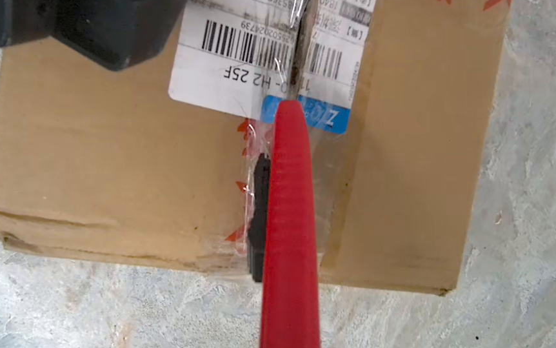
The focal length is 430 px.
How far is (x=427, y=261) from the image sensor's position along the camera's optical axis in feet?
0.680

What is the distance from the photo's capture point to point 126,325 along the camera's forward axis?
29.4 cm

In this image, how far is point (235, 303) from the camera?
31.6 cm

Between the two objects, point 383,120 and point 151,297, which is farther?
point 151,297

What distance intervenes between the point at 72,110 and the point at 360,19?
0.113m

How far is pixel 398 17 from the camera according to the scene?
17.9 centimetres

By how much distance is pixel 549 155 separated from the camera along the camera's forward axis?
39.5cm

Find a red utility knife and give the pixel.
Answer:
(289, 221)

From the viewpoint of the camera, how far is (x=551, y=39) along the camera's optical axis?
37.9cm

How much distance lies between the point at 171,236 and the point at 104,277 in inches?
5.54

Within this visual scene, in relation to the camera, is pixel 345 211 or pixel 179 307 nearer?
pixel 345 211

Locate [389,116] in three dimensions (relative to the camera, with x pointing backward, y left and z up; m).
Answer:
(-0.186, -0.048, 0.023)

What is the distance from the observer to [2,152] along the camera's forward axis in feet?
0.478

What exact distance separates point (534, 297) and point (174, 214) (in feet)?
1.245

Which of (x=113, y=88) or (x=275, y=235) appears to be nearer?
(x=275, y=235)

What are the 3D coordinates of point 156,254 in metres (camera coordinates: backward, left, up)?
(-0.170, 0.047, -0.028)

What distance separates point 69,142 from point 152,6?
0.224 ft

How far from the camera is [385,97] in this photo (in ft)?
0.602
